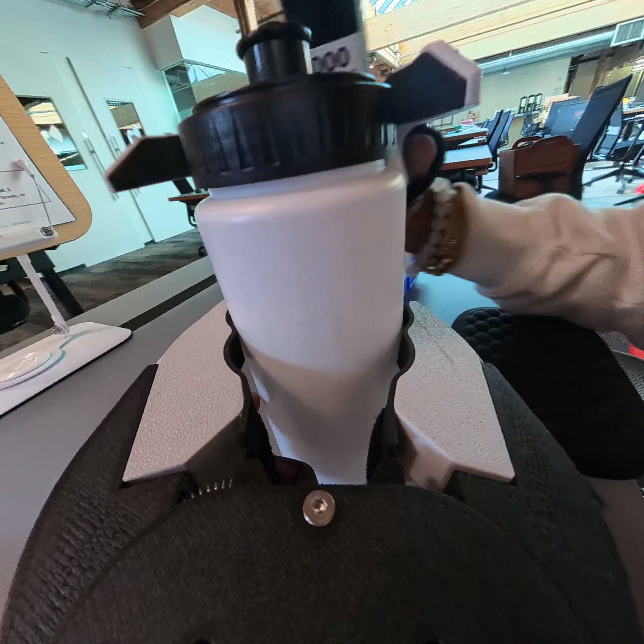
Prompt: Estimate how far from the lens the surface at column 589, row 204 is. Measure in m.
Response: It's about 2.881 m away.

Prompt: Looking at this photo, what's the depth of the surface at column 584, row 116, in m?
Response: 1.629 m, roughly.

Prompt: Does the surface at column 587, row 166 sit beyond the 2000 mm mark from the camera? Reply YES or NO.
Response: YES

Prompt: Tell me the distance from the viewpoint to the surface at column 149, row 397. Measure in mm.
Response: Roughly 76 mm from the viewpoint.

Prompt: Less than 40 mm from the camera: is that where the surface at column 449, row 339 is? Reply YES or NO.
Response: NO

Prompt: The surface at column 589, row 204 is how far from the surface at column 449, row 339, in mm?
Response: 4152 mm

